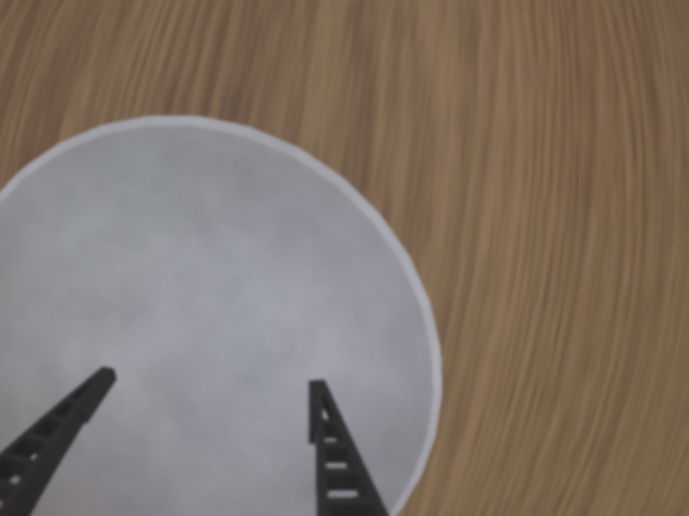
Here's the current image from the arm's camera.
how far past the bowl at 195,346 is the surface at 638,192, depth-wise
(Unit: m) No need to be exact. Just the number.
0.05
Tell me: the surface at 427,495 or the surface at 400,252, which is nearer the camera?
surface at 400,252
Estimate the distance from the camera to the surface at 203,353. (Unit: m) No need to be exact. Just the number.
0.15
Work out whether the surface at 294,391 or the surface at 620,411 is the more distant one.
surface at 620,411
How far away does the surface at 295,271 sit from the point where this was shot in m? No need to be exact. Just the number.
0.15
How far is it from the bowl at 195,346 over to the surface at 427,495 in m? No need to be exact. Just the number.
0.13
Estimate the real-world distance between the surface at 400,252 and the surface at 620,411. (Unit: m) No need to be exact. Just the number.
0.21
